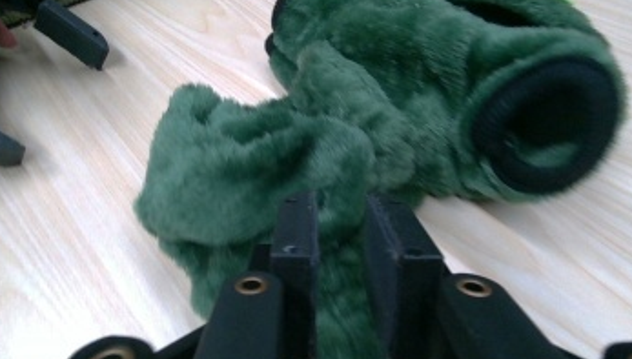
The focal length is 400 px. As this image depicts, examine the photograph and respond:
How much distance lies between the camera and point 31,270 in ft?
0.54

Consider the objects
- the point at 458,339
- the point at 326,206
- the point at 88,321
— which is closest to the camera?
the point at 458,339

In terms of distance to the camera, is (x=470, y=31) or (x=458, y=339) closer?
(x=458, y=339)

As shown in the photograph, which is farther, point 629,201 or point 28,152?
point 28,152

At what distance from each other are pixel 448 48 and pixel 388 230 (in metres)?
0.10

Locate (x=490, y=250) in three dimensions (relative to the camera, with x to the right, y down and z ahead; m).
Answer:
(0.073, 0.030, 0.168)

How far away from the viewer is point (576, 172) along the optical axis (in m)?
0.13

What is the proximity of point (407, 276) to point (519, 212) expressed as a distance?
0.13m

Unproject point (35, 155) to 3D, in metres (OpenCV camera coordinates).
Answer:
(-0.151, -0.013, 0.206)

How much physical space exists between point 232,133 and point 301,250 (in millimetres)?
82

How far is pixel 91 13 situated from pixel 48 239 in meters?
0.19

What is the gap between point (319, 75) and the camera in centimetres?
16.6

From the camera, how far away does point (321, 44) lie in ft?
0.61

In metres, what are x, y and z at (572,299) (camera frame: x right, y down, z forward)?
(0.100, 0.047, 0.155)

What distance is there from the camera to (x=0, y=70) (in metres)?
0.25

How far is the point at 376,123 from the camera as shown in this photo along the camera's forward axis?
155 mm

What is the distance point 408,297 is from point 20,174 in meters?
0.21

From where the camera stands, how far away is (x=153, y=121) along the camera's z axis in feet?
0.72

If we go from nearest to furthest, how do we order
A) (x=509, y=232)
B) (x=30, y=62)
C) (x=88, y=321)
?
(x=88, y=321) → (x=509, y=232) → (x=30, y=62)

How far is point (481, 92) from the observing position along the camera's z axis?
14.6 centimetres

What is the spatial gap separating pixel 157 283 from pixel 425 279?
0.12 m

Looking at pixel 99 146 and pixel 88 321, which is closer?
pixel 88 321

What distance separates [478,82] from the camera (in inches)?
6.06
